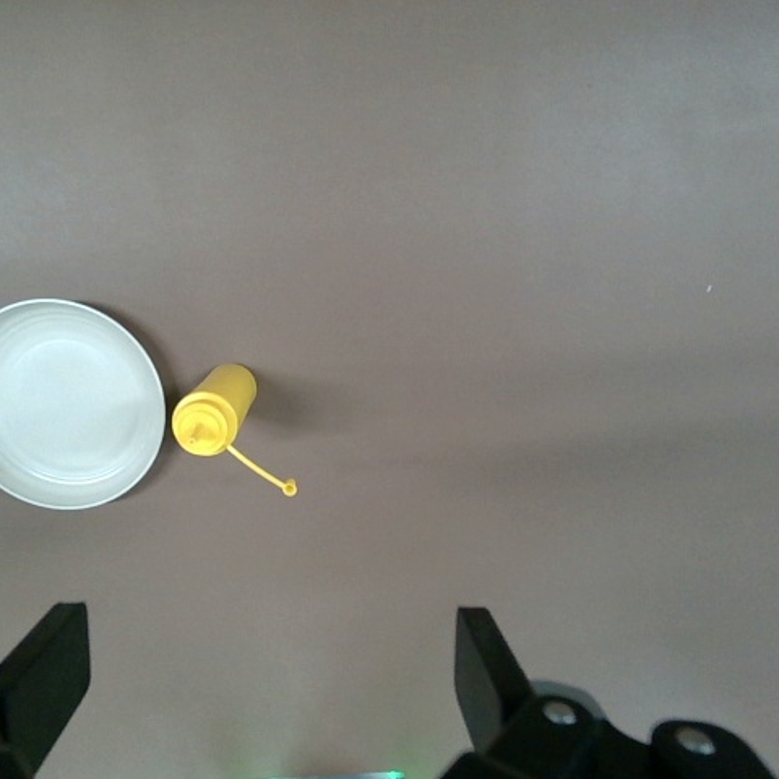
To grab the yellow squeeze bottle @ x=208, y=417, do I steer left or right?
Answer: Left
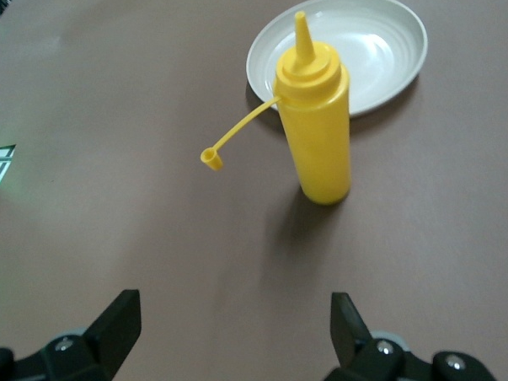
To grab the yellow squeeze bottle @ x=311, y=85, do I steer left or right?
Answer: Right
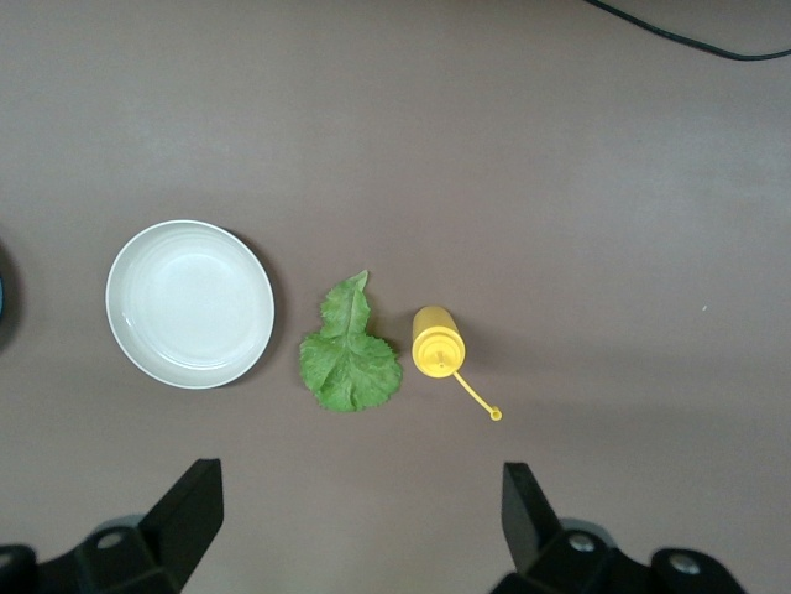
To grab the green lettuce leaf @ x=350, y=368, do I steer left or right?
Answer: Left
